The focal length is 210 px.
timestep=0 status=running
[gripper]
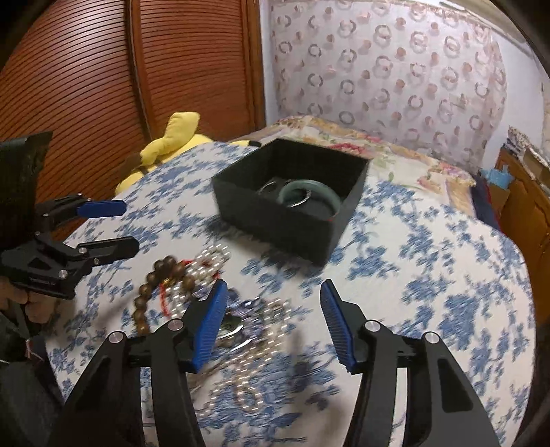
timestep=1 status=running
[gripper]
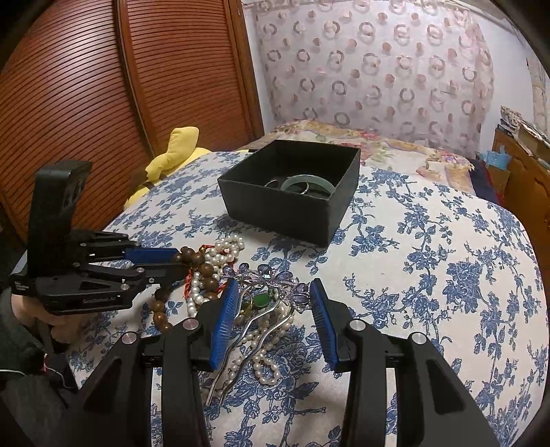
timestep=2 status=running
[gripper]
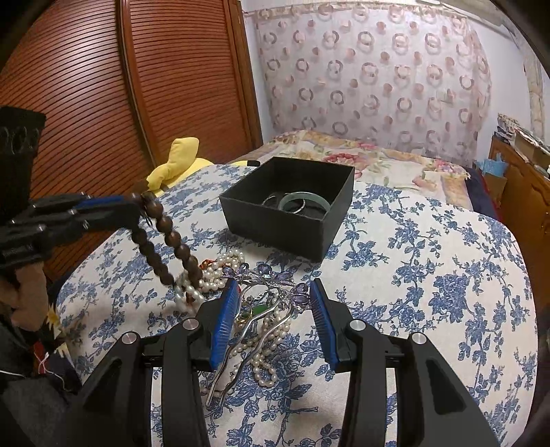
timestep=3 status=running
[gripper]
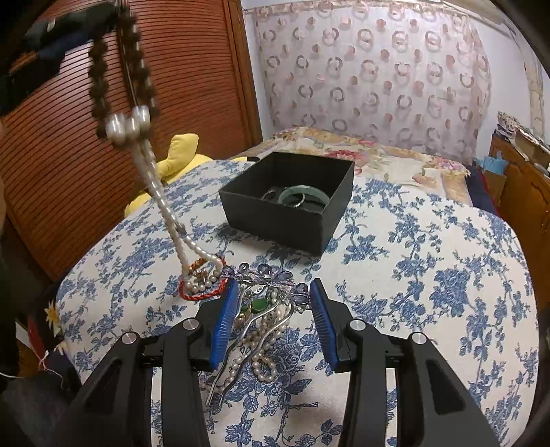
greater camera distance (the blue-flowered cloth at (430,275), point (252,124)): Point (252,124).
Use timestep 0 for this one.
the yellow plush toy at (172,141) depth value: 56.7 centimetres.
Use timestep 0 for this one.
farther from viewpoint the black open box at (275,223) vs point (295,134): Point (295,134).
